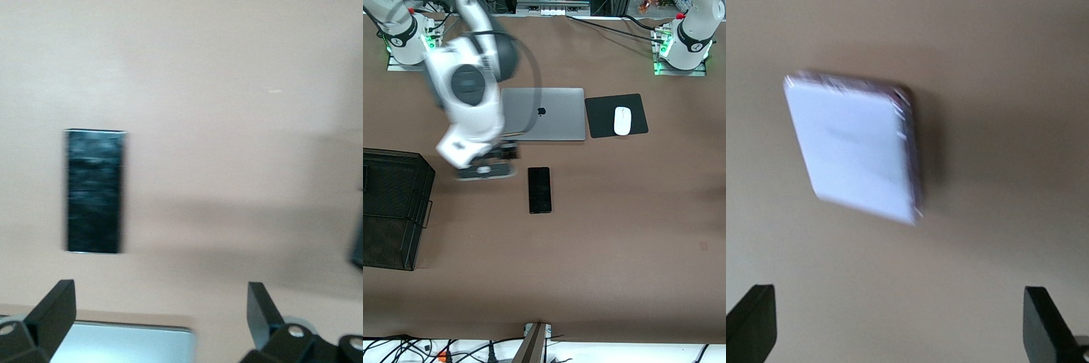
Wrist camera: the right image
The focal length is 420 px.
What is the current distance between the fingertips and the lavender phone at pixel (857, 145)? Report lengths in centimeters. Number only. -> 9.9
